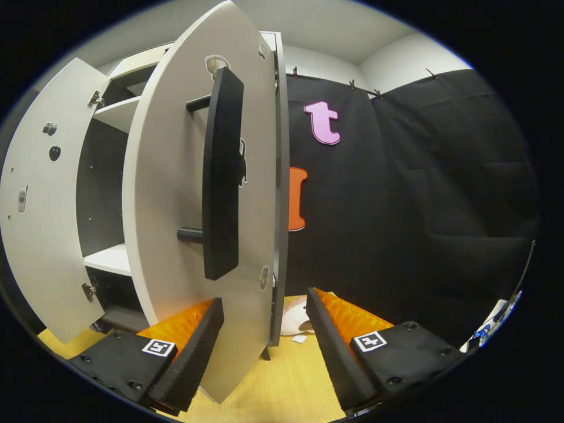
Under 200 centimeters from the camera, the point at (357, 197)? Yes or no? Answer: Yes
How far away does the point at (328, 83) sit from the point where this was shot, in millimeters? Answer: 920 millimeters
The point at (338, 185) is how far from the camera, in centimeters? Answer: 91.9 centimeters
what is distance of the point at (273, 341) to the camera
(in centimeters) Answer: 36.3 centimeters
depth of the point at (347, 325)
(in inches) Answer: 3.4 inches
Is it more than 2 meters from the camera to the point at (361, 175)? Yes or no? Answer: No
